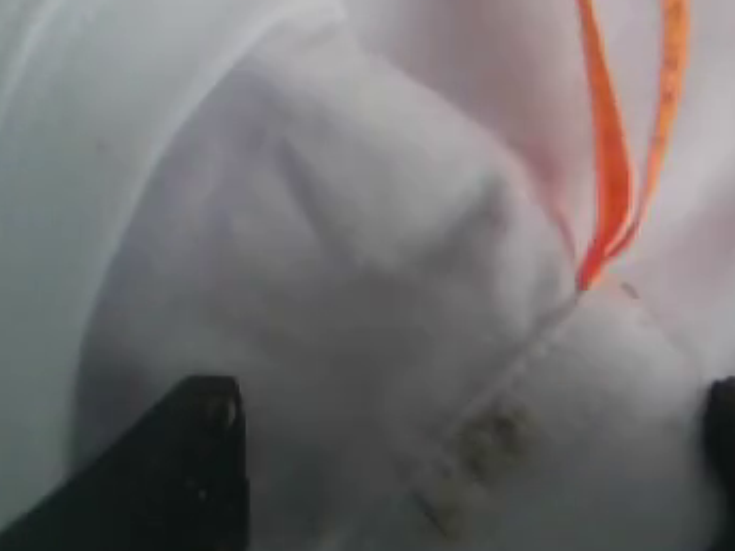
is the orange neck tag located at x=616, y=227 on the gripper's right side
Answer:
Yes.
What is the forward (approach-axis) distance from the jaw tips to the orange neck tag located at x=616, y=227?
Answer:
About 0.022 m.
